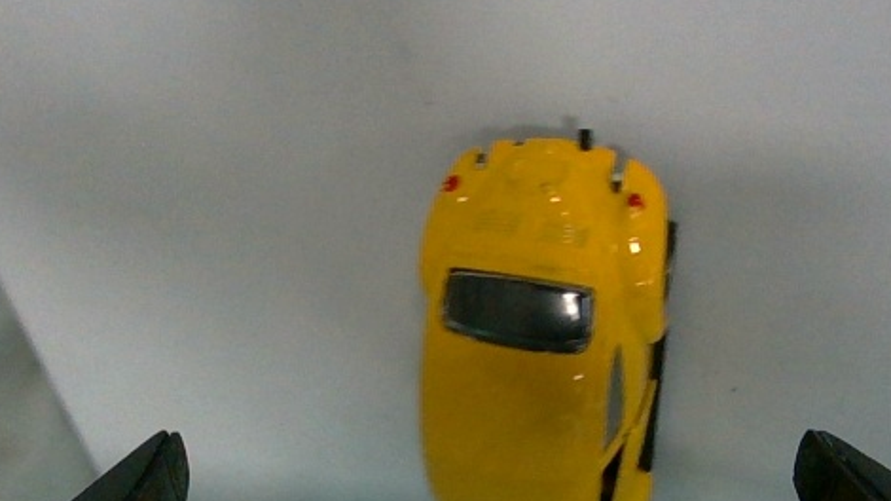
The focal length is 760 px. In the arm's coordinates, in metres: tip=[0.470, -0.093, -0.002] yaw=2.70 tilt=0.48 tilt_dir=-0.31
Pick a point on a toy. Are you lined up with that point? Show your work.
Toy: pixel (545, 363)
Spot straight below the gripper: (546, 323)
Error right in the picture ≈ 0.001 m
Error up in the picture ≈ -0.007 m
Picture right, in the arm's axes = (cos(yaw), sin(yaw)) = (cos(2.70), sin(2.70)) = (-0.904, 0.427)
Picture up, in the arm's axes = (-sin(yaw), cos(yaw)) = (-0.427, -0.904)
Move = error right · picture right + error up · picture up = 0.001 · (-0.904, 0.427) + (-0.007) · (-0.427, -0.904) = (0.002, 0.007) m
Goal = tip + move = (0.470, -0.093) + (0.002, 0.007) = (0.472, -0.086) m
Distance to move = √(0.002² + 0.007²) = 0.007 m
Lined up (within 0.02 m)? 0.007 < 0.02, so yes
